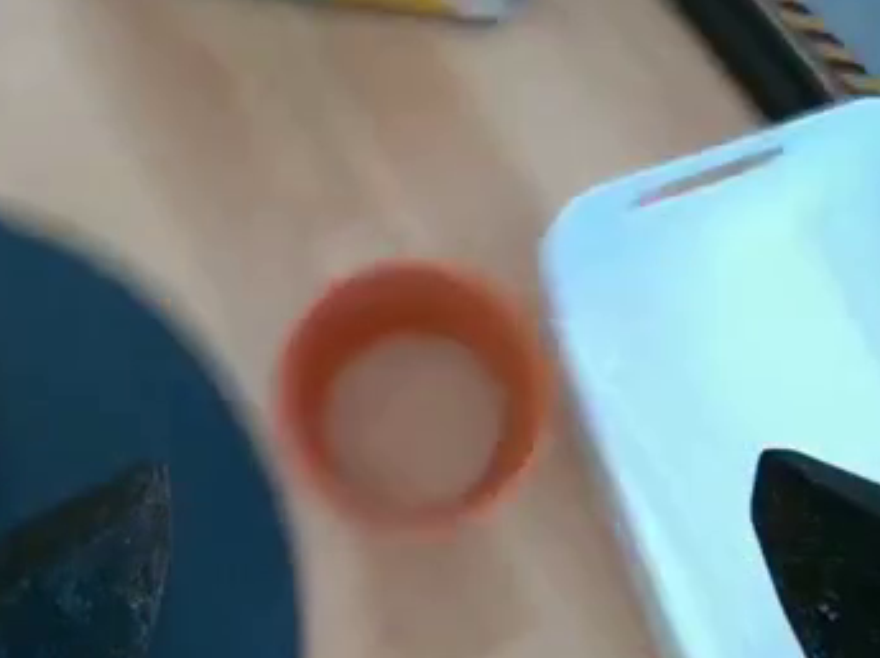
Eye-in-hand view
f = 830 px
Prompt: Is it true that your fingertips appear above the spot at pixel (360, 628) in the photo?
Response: Yep.

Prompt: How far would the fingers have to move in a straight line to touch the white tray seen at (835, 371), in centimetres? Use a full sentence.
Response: Right now, the white tray seen at (835, 371) is 29cm from the gripper tips.

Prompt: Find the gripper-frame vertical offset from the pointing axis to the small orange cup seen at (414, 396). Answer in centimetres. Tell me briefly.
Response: You'd move 7cm down.

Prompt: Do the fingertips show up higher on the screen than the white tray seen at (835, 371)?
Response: Nope.

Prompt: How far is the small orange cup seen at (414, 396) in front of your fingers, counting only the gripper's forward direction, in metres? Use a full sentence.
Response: Moving straight along its axis, the tool tip reaches the level of the small orange cup seen at (414, 396) after 0.22m.

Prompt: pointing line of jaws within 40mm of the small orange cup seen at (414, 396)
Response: Nope

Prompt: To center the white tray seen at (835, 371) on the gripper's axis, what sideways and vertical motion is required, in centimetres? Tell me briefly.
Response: Move the gripper 18cm right and 6cm down.

